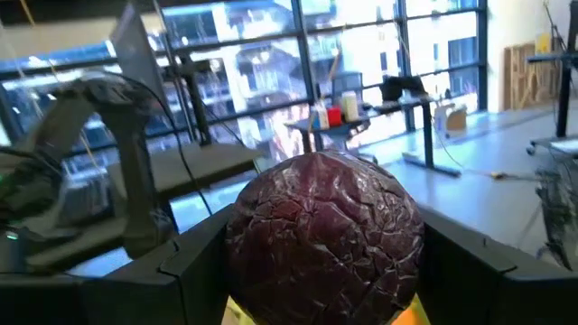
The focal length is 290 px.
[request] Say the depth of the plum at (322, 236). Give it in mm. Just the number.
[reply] 72
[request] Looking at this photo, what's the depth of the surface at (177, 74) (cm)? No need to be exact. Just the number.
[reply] 116
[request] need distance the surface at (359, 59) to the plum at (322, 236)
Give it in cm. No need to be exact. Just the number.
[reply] 413
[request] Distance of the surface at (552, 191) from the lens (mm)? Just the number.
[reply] 1478
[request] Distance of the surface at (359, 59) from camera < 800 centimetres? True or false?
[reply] True
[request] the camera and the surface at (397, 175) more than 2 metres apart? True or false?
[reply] True
